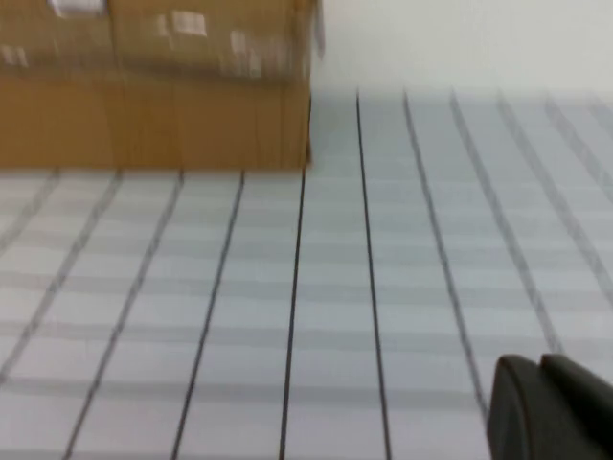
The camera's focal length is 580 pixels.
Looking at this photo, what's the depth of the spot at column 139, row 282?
36.2 centimetres
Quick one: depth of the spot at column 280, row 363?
31.1 centimetres
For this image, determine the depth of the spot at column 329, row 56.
58.4 centimetres
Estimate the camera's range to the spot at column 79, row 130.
43.1 centimetres
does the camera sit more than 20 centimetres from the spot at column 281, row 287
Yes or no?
yes
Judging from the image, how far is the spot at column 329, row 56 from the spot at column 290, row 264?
29.0 centimetres
